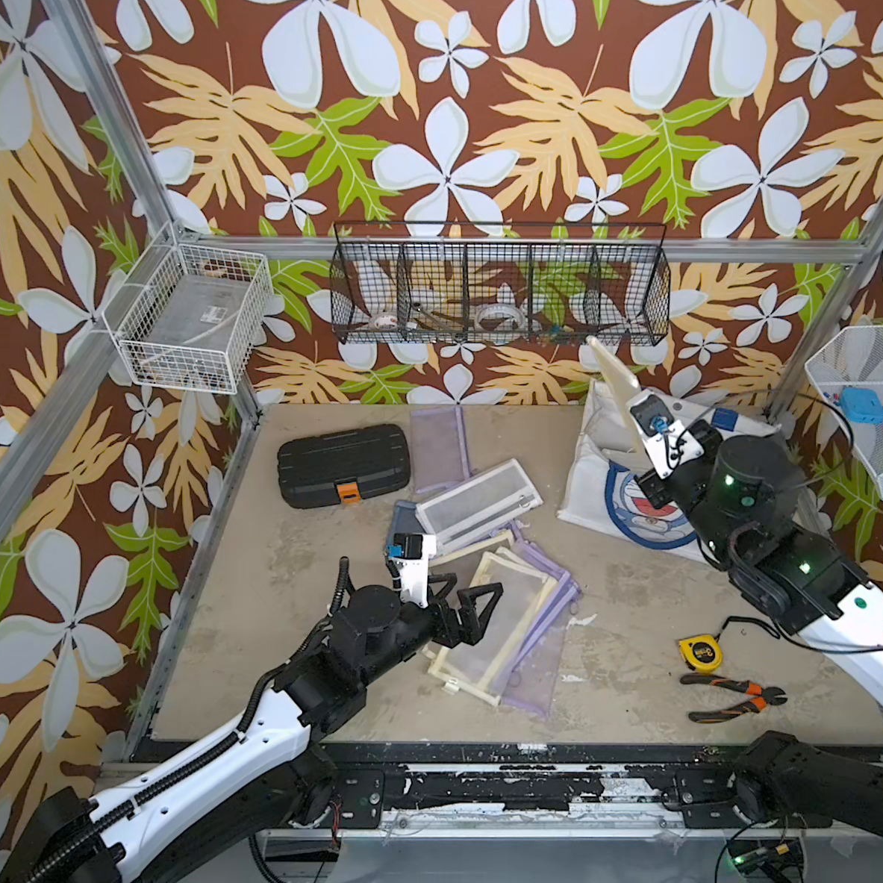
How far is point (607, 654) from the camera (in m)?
0.891
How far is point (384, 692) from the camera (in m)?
0.854
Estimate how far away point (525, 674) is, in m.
0.873
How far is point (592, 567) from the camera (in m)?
0.995
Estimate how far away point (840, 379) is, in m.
1.053
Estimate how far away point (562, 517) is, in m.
1.052
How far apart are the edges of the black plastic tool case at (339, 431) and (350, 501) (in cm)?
15.2
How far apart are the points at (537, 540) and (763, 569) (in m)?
0.562
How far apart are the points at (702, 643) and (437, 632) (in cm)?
46.1
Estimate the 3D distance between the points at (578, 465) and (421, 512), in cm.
29.7
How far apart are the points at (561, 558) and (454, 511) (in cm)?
21.6
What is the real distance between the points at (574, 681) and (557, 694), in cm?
3.4
